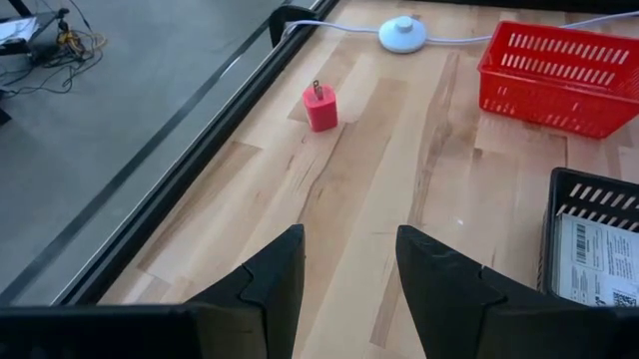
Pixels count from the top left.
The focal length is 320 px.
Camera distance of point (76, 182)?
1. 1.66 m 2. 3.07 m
1

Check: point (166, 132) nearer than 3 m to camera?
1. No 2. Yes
2

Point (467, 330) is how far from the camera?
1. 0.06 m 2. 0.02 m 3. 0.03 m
1

